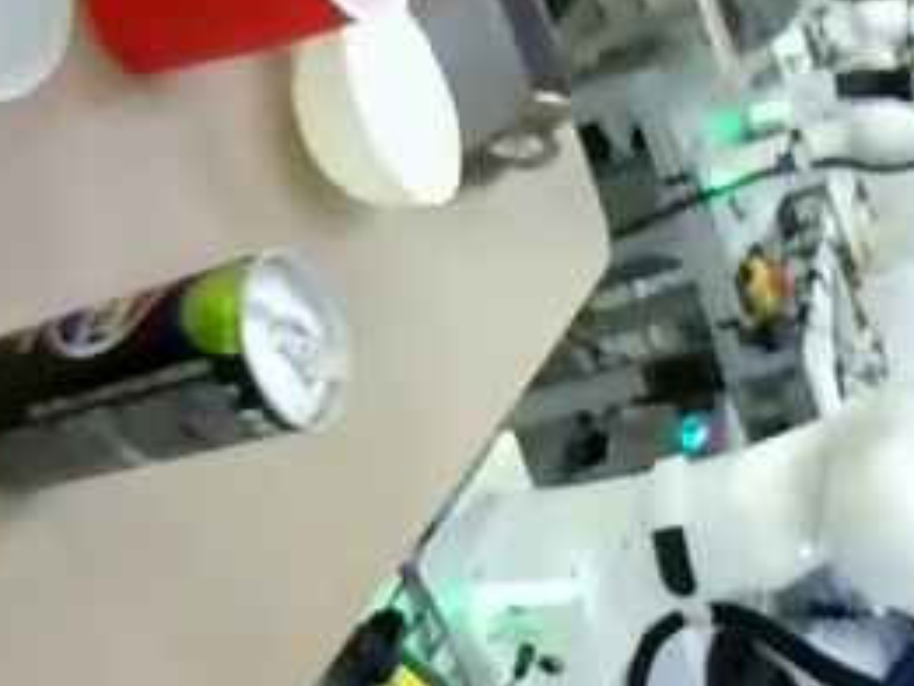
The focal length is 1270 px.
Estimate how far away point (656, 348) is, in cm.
356.2
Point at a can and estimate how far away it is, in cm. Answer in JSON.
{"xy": [218, 358], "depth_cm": 35.0}
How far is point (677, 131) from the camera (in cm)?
297.8
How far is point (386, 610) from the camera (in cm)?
90.7
